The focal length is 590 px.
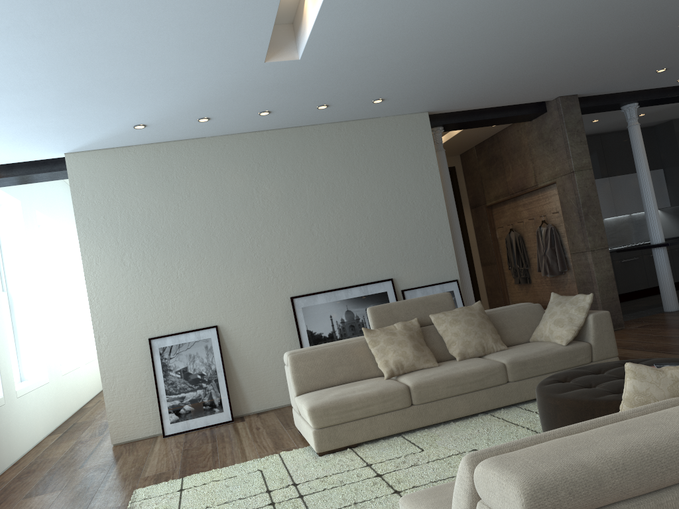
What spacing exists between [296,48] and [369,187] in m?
2.32

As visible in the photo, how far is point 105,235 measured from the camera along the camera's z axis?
602 centimetres

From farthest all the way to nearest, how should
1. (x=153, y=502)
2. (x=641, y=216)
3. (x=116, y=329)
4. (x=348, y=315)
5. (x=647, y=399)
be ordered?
(x=641, y=216), (x=348, y=315), (x=116, y=329), (x=153, y=502), (x=647, y=399)

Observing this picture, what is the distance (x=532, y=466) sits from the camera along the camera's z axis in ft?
4.56

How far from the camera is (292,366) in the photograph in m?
4.74

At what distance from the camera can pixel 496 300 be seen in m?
9.81

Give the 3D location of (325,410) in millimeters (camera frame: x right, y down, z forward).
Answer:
(-101, 1104, 4156)

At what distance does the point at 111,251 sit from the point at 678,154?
966 centimetres

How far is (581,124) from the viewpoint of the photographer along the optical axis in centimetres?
741

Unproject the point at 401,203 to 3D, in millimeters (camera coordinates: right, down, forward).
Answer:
(715, -585, 6777)

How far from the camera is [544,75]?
6325 mm

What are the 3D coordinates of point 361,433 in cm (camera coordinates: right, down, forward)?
(15, 128, 421)

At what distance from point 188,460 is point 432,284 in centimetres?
331

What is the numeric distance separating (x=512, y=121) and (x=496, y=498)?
7.14 meters

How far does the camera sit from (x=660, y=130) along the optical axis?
10781 millimetres

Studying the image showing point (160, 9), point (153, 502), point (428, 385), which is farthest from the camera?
point (428, 385)

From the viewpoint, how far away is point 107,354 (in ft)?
19.4

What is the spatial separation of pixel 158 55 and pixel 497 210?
21.7ft

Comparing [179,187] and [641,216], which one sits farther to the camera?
[641,216]

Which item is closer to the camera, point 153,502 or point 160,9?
point 160,9

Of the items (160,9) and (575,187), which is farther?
(575,187)

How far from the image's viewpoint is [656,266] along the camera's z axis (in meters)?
8.08

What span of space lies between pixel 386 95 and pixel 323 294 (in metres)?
2.21
